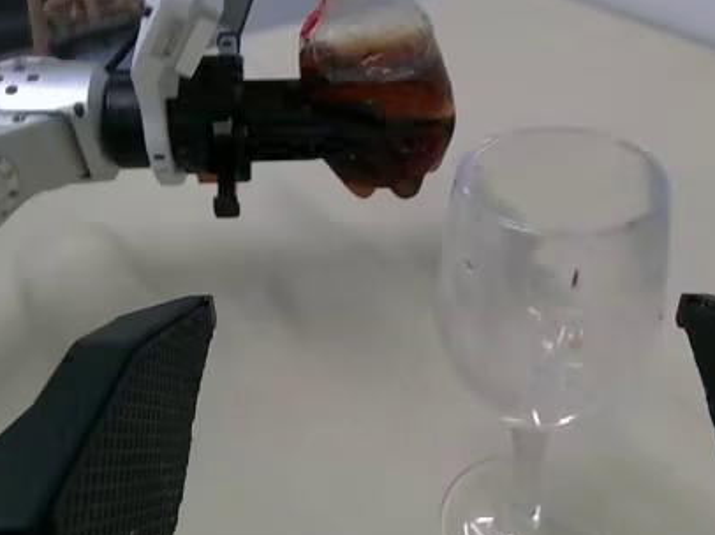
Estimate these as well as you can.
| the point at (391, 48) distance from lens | 32 centimeters |
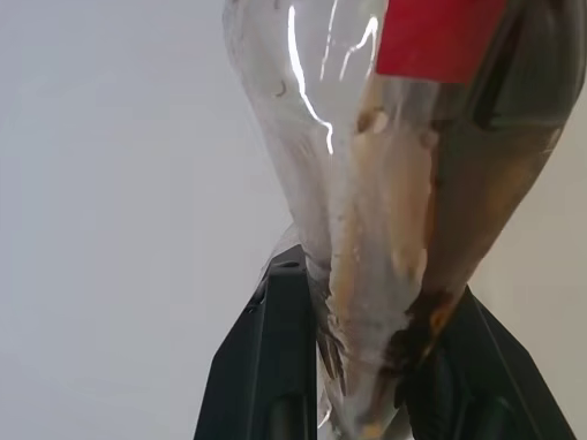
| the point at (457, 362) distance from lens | 6 centimeters |
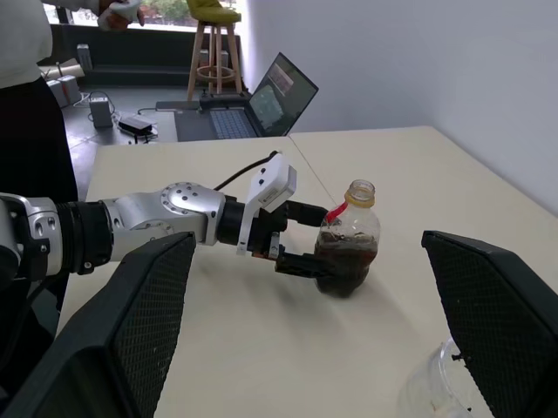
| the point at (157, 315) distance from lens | 7 centimeters |
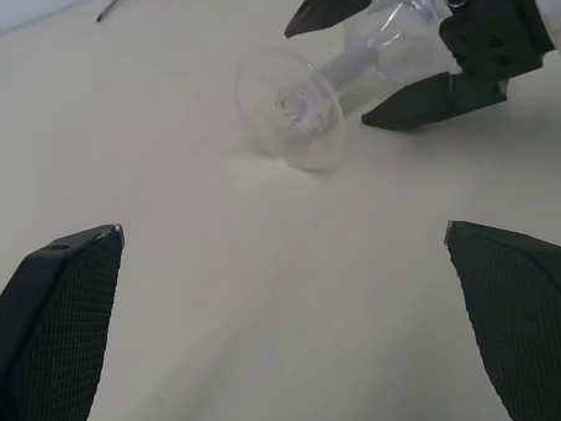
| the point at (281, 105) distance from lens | 29 centimeters |
